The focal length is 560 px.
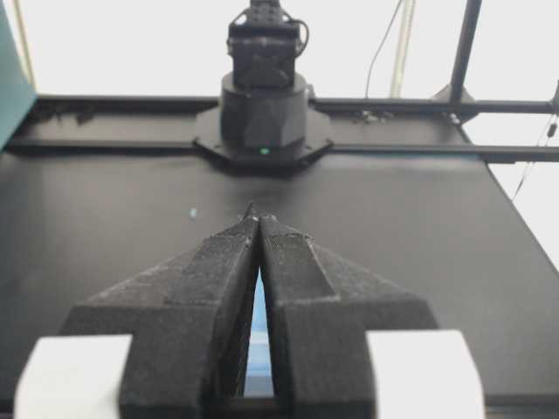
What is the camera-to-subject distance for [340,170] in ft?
1.993

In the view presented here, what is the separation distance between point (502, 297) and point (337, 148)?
0.915 feet

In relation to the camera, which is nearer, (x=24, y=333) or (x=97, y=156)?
(x=24, y=333)

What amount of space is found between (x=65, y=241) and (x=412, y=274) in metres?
0.294

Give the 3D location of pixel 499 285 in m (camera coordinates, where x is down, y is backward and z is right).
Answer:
(0.063, -0.437, 0.181)

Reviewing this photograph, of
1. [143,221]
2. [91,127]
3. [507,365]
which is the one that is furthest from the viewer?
[91,127]

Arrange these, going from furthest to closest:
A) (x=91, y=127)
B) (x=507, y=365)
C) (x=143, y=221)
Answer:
(x=91, y=127), (x=143, y=221), (x=507, y=365)

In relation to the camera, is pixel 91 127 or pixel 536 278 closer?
pixel 536 278

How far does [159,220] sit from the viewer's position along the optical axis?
0.512m

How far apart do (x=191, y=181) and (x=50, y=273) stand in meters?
0.185

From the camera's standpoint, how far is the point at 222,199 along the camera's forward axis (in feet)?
1.797

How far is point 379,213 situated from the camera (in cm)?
52.9

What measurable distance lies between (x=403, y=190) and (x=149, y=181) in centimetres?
26.1

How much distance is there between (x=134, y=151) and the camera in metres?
0.638

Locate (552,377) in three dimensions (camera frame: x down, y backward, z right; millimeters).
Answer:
(111, -356, 183)

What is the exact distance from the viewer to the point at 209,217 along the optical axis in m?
0.517

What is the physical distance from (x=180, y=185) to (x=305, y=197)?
0.129 m

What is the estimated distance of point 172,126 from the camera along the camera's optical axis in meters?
0.714

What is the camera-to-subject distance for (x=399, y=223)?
0.513 metres

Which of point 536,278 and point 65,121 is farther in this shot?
point 65,121

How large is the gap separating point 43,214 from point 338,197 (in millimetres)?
282

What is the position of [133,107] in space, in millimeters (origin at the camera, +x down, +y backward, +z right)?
(-134, -758, -186)

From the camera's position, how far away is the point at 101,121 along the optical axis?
2.368 ft
